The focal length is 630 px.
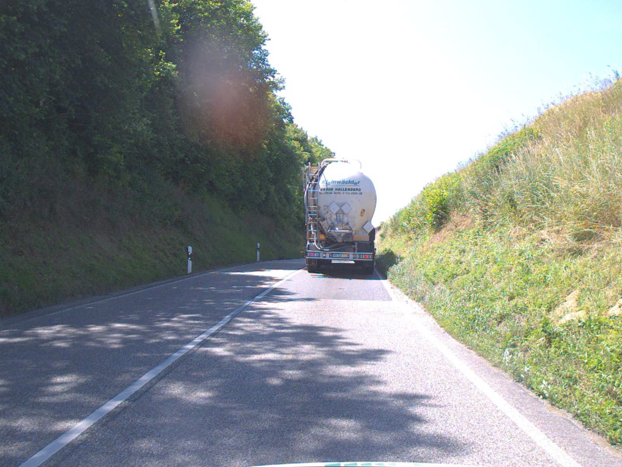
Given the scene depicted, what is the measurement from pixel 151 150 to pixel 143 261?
22.9 ft

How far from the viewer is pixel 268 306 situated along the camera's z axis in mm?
12331

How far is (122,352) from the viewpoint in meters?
7.72

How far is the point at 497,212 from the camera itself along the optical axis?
43.0 feet

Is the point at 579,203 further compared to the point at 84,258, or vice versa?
the point at 84,258

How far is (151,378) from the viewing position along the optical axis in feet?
20.6

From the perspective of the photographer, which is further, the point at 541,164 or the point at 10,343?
the point at 541,164

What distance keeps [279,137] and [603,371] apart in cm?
4681

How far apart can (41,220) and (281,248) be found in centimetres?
3569

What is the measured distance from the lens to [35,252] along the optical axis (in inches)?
567

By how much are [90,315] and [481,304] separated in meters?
6.55

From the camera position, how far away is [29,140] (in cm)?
1710

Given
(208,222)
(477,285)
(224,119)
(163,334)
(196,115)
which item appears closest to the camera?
(163,334)

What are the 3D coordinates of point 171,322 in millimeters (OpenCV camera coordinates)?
(-2232, 1349, 10156)

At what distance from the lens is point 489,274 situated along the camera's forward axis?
10748 millimetres

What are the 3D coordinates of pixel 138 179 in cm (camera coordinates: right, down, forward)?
(-655, -197, 2423)

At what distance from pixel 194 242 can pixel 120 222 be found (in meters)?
7.18

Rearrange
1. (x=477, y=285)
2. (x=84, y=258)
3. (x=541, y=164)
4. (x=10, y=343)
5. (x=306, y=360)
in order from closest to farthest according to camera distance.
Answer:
(x=306, y=360) < (x=10, y=343) < (x=477, y=285) < (x=541, y=164) < (x=84, y=258)

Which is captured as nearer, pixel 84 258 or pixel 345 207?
pixel 84 258

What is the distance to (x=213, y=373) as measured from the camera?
6591 millimetres

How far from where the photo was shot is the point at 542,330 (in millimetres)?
7458

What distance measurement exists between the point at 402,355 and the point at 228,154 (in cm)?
3195

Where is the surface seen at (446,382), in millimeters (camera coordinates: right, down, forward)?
(1377, 1443, 6334)
